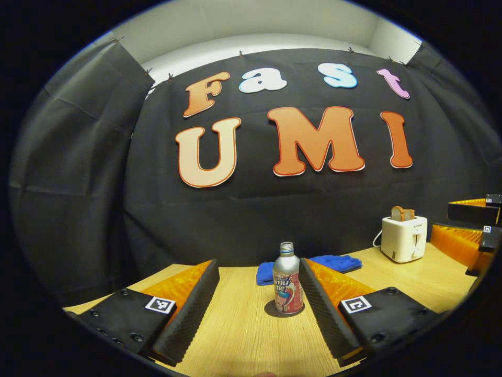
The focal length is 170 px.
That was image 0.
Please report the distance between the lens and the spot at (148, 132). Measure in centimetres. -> around 75.1 cm
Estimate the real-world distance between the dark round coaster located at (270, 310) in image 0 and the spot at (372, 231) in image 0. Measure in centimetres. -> around 55.9 cm
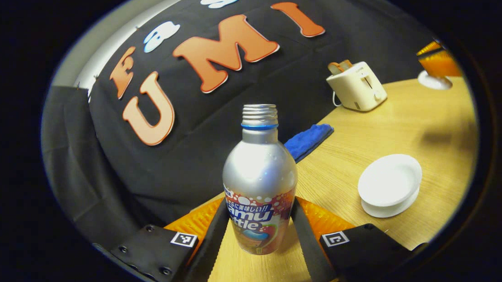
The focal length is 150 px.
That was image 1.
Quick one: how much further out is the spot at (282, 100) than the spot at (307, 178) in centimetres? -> around 24.8 cm
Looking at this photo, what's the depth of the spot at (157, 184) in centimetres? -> around 60.3 cm
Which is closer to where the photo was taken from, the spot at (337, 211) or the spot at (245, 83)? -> the spot at (337, 211)
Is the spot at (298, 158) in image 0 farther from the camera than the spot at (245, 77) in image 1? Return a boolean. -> true
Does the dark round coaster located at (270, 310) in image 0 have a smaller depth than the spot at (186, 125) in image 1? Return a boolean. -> true
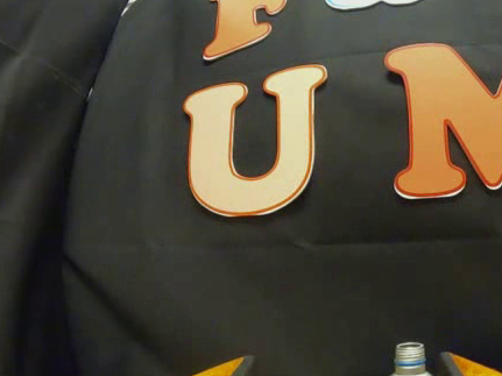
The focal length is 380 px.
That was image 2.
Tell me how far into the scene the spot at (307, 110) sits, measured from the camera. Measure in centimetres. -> around 66.7 cm
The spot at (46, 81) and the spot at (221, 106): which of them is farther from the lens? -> the spot at (46, 81)
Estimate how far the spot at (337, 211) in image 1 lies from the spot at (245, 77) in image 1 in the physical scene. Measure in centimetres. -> around 54.4 cm
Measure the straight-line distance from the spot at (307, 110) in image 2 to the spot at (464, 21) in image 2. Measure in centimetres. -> around 38.4 cm
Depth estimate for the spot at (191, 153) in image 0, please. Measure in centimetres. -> around 67.2 cm
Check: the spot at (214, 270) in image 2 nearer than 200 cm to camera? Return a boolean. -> true
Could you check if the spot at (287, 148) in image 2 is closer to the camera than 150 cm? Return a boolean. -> true
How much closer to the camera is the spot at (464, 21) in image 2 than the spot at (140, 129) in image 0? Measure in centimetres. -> 18.6 cm
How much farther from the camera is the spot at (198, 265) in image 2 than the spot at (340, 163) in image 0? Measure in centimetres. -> 12.8 cm
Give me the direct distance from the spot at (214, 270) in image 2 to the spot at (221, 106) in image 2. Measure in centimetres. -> around 37.0 cm
